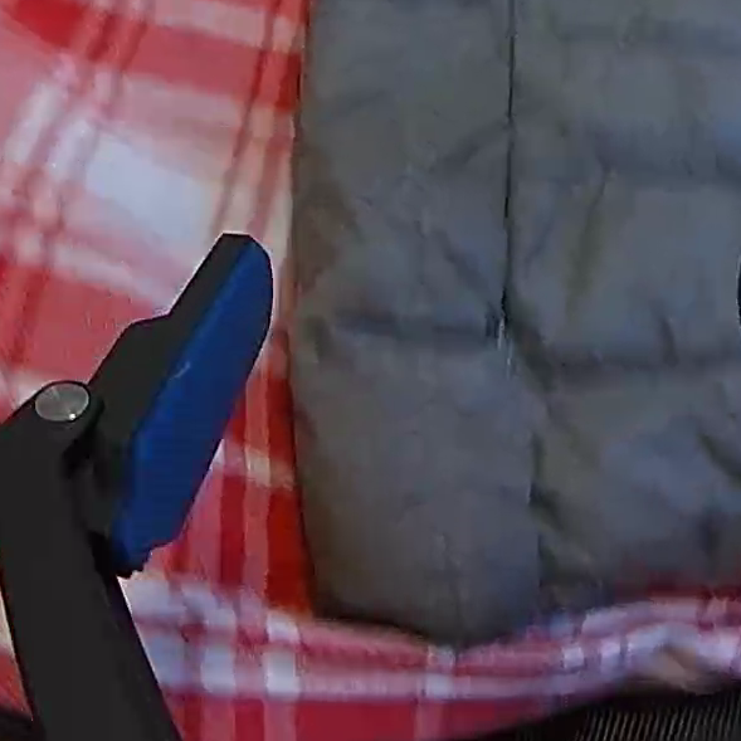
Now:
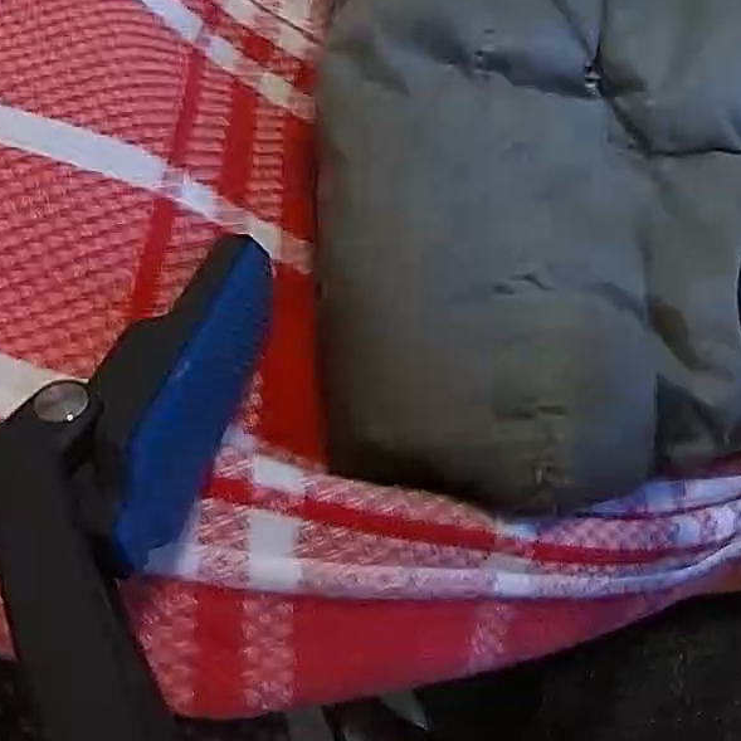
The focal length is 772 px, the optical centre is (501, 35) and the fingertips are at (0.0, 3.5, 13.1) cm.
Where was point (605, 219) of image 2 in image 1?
[505, 439]
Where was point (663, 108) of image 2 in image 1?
[556, 347]
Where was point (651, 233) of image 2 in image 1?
[541, 444]
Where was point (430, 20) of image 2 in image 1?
[367, 306]
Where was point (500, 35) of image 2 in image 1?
[422, 304]
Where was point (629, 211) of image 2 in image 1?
[524, 431]
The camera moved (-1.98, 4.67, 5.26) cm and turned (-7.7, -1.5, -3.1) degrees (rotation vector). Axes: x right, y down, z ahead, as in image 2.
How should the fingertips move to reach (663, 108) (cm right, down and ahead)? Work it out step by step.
Match in image 1: (556, 347)
Lens distortion: too large to triangulate
Estimated depth ≈ 16.9 cm
Right of the camera = (x − centre x) × depth / focal length = (663 − 501) × 16.9 / 772 = 3.5 cm
Down from the camera = (y − centre y) × depth / focal length = (108 − 35) × 16.9 / 772 = 1.6 cm
Offset = (right, down, depth) − fingertips = (3.5, 1.6, 16.9) − (0.0, 3.5, 13.1) = (3.5, -1.9, 3.8) cm
Would closing now pinch that exact spot? no
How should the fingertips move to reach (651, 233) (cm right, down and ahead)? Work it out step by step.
Match in image 1: (541, 444)
Lens distortion: large, but it mostly cancels out here
Corrected for the turn = (541, 444) rotated by (7.7, 1.5, 3.1) degrees = (540, 322)
Disparity in x = 540 − 651 = -111 px
Pixels from centre = 540 − 501 = 39 px
Depth = (focal length × move right − pixels from centre × move ahead) / disparity = (772 × (-1.98) − 39 × 5.26) / (-111) = (-1528.56 − 205.14) / (-111) = -1733.7 / (-111) = 15.6 cm
Right of the camera ≈ 3.2 cm
Down from the camera ≈ 4.2 cm
Offset = (right, down, depth) − fingertips = (3.2, 4.2, 15.6) − (0.0, 3.5, 13.1) = (3.2, 0.7, 2.5) cm
Would closing now pinch that exact spot? no
